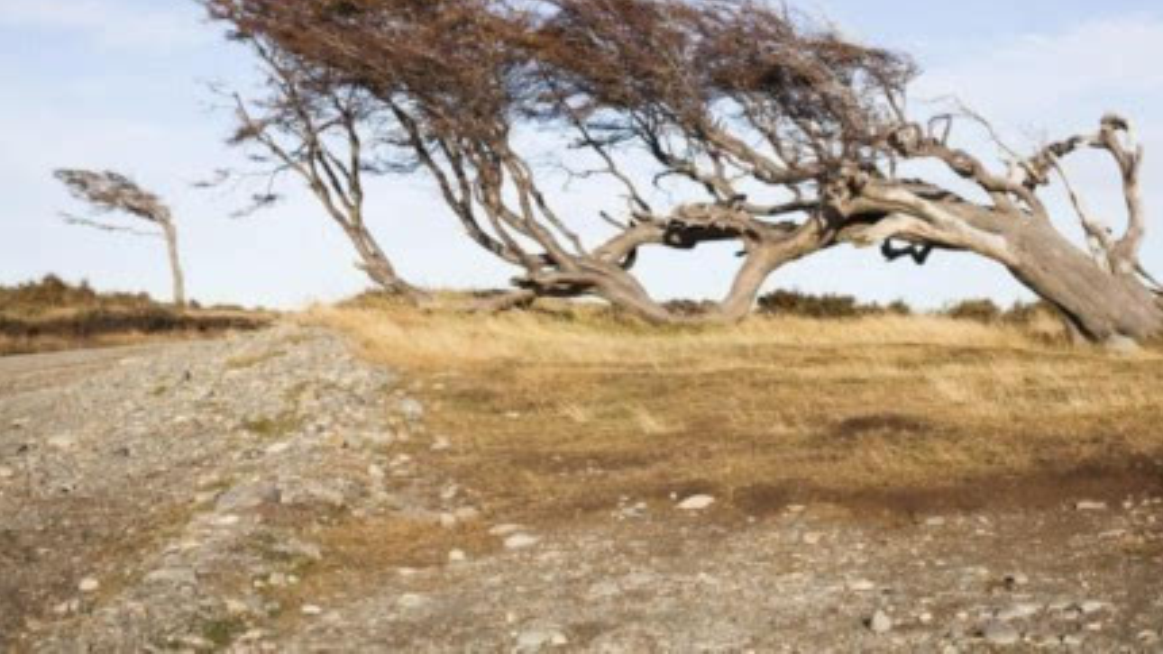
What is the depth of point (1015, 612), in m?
6.723
